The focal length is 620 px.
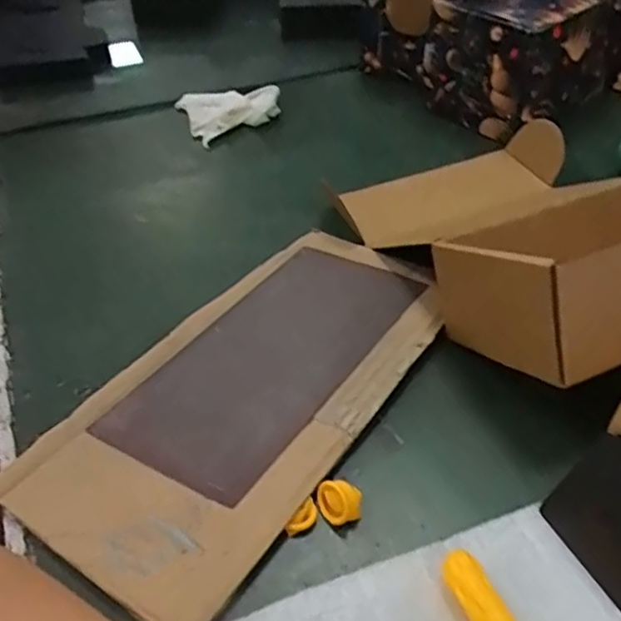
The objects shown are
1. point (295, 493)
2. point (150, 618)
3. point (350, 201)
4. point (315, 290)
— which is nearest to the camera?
point (150, 618)

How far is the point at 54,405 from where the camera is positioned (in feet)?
1.135

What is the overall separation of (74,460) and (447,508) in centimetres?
18.9

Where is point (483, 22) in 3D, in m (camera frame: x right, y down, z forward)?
(0.141, -0.236, 0.510)

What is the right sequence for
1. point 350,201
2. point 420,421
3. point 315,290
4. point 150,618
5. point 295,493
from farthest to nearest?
point 350,201, point 315,290, point 420,421, point 295,493, point 150,618

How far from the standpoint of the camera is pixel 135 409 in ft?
1.127

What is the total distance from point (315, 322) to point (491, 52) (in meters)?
0.295

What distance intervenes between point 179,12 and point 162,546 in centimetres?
65.4

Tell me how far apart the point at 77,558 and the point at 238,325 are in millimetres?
163

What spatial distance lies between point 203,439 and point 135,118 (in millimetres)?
387

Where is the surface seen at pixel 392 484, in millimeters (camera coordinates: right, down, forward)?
(41, 87, 315)

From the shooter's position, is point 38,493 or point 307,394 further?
point 307,394

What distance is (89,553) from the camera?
281 millimetres

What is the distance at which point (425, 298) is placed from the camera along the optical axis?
1.296 ft

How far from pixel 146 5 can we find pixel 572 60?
450 mm

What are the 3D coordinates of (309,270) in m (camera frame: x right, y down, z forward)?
(-0.001, -0.028, 0.431)

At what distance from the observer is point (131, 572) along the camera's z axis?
0.276 metres

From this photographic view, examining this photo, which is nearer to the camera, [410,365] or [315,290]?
[410,365]

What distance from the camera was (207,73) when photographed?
872 millimetres

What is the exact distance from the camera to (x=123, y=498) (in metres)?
0.300

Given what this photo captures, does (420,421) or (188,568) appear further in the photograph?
(420,421)

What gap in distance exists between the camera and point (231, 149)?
0.563 metres

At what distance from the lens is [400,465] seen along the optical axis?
0.322m
